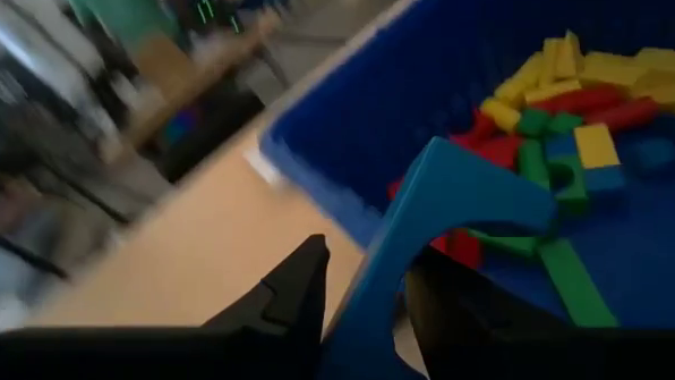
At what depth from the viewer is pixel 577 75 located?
44.9cm

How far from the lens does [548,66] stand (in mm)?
471

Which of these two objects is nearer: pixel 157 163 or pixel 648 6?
pixel 648 6

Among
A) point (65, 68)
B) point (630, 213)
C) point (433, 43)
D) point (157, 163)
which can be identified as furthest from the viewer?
point (65, 68)

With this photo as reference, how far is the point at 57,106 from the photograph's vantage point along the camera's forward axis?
255.9 centimetres

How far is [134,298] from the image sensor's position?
76.8cm

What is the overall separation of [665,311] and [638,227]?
0.082m

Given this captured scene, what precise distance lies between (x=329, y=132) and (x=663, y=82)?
0.363 meters

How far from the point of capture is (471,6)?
43.3 cm

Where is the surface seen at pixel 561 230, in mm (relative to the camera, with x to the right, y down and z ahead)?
(229, 42, 374)

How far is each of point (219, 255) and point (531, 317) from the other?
0.711 metres

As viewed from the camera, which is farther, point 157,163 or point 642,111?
point 157,163

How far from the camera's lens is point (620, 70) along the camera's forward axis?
0.420 meters

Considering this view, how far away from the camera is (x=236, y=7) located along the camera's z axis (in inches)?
88.17

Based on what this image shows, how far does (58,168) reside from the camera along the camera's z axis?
2.238 m

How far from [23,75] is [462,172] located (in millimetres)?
3502

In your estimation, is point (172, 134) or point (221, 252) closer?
point (221, 252)

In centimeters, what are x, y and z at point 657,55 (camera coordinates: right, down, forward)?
(35.1, -14.8, 40.1)

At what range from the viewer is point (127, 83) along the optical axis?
2.425 metres

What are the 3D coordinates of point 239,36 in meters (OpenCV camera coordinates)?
(-0.563, -0.878, 2.092)

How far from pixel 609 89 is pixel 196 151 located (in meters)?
1.582

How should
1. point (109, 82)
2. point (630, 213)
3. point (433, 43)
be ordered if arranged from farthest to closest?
point (109, 82), point (433, 43), point (630, 213)

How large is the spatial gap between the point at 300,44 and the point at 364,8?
2.239 feet
